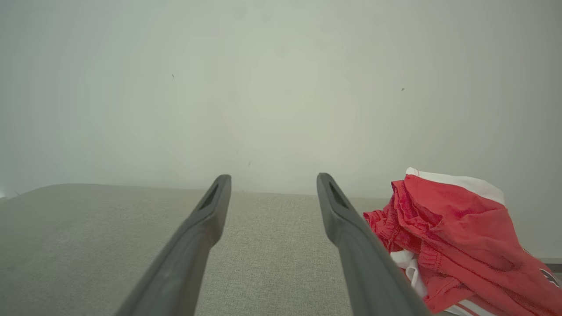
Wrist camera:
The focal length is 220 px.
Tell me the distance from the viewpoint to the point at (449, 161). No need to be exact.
Its depth is about 54 cm.
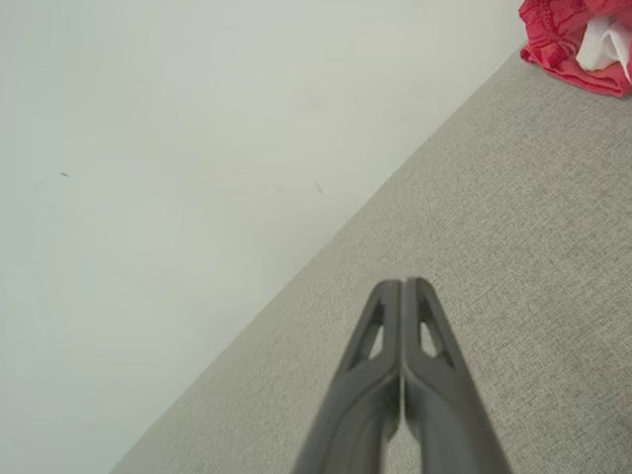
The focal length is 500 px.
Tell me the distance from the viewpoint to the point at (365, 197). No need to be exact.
Its depth is about 67 cm.
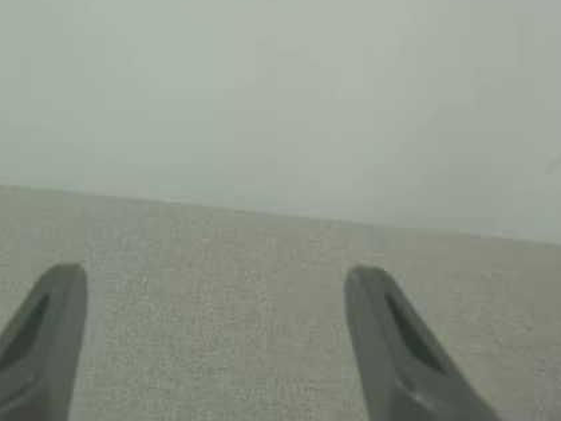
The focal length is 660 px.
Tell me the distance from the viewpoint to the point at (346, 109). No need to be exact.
Its depth is about 59 cm.
